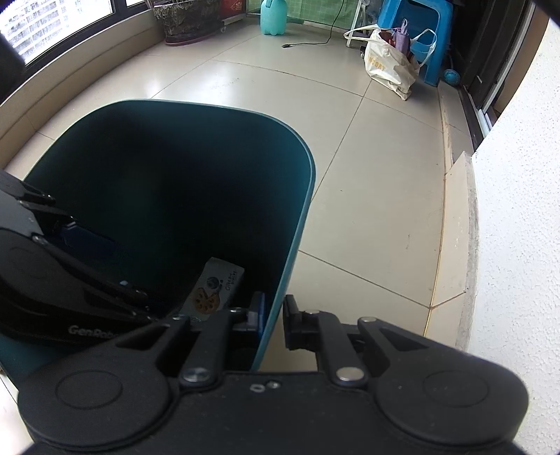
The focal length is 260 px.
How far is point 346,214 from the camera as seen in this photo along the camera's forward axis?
46.9cm

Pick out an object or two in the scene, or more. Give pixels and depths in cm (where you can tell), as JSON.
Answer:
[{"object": "planter", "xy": [189, 21]}, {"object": "turquoise jug", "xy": [275, 17], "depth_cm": 85.0}, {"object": "bin", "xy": [298, 217]}, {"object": "white wall", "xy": [517, 209]}, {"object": "blue stool", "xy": [445, 36]}, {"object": "wrapper", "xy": [213, 294]}]

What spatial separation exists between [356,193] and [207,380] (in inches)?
19.31

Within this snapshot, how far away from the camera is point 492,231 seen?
0.992ft

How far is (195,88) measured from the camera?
2.171ft

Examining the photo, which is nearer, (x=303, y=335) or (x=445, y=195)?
(x=303, y=335)

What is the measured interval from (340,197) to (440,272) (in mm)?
239

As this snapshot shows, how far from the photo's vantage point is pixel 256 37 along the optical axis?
0.91m

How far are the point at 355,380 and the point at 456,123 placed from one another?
89.0 centimetres

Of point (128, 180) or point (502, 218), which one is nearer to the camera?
point (128, 180)

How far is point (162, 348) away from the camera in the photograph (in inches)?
2.56

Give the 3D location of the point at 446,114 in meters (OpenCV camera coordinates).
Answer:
(0.551, -0.411, 0.656)

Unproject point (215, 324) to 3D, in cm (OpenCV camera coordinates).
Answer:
(-2.2, 3.0, 8.5)

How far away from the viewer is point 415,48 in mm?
649

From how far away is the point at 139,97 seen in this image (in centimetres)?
64.6

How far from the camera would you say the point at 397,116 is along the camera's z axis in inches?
25.79

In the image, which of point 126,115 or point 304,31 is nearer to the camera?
point 126,115

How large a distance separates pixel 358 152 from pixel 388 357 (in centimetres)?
56.6
